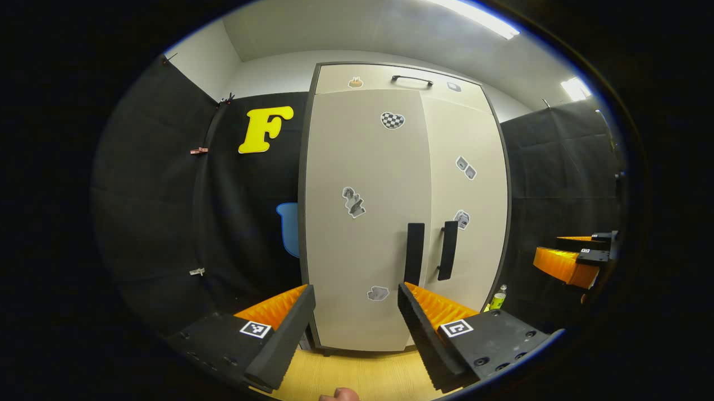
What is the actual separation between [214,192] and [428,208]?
3.075 feet

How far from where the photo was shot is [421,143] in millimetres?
313

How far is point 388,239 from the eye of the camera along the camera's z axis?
1.005 ft

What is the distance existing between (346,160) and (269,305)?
289 mm

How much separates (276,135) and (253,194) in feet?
1.19

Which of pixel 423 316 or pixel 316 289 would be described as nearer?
pixel 423 316

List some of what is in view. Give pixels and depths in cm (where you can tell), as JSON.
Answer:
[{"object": "tall beige shoe cabinet", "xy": [361, 223], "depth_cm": 31.2}, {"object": "small bottle", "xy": [497, 296]}]

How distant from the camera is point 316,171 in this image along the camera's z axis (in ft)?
1.07

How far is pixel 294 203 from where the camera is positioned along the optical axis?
0.82 metres

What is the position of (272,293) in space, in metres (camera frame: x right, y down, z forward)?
(-0.453, 0.568, 0.765)

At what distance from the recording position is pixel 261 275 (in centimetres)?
75.9

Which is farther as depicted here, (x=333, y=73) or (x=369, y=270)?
(x=333, y=73)

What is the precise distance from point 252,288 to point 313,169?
86.8 centimetres

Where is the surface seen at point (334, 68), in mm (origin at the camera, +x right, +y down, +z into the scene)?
(-64, -434, 379)

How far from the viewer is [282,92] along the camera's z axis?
825 millimetres

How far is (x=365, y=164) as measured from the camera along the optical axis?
32.0cm

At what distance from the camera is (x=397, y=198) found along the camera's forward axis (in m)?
0.31
